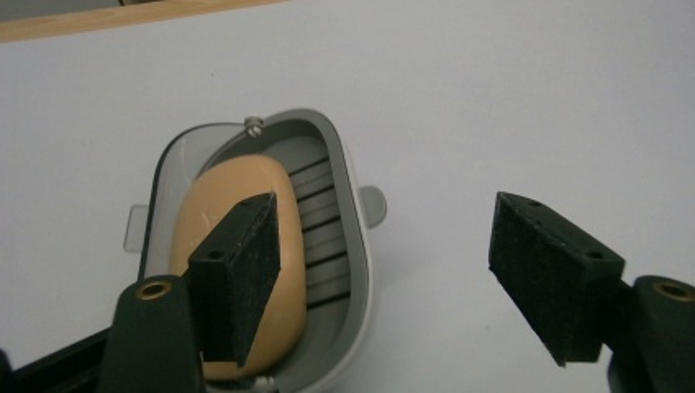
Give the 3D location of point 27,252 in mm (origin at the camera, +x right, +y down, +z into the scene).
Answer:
(-168, 29, 184)

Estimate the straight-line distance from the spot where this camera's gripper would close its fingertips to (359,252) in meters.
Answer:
0.04

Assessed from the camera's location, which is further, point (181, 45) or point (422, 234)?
point (181, 45)

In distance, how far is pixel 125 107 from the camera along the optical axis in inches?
9.77

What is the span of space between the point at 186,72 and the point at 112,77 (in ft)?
0.17

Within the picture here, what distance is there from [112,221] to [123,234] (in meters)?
0.01

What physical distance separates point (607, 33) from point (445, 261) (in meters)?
0.32

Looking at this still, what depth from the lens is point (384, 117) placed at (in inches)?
10.15

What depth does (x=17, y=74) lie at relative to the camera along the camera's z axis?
0.26 metres

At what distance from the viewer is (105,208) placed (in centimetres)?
20.2

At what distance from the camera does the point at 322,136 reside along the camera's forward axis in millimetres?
176

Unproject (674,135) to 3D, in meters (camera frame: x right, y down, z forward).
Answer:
(0.246, -0.047, 0.266)

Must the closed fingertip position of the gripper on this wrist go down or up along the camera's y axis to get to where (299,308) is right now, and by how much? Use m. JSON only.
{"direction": "down", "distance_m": 0.035}

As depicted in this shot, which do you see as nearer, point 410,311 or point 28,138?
point 410,311

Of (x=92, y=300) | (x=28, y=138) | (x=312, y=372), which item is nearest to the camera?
(x=312, y=372)

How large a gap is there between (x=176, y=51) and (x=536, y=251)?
1.003 ft

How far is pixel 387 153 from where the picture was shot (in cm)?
23.9

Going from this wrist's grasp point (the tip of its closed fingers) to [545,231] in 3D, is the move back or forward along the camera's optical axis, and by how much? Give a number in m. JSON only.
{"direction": "back", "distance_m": 0.037}

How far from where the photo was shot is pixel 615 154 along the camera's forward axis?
251 millimetres

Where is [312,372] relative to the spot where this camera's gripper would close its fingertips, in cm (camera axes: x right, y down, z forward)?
(-2.2, 5.5, 1.2)

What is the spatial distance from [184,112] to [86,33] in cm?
13.6

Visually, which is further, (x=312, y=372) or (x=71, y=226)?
(x=71, y=226)

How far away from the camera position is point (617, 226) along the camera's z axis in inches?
8.49

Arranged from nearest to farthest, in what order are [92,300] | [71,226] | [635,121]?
[92,300] < [71,226] < [635,121]

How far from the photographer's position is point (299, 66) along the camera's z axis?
285 millimetres

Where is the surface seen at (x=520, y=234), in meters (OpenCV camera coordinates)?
(0.041, 0.009, 0.084)

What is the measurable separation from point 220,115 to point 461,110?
17.6cm
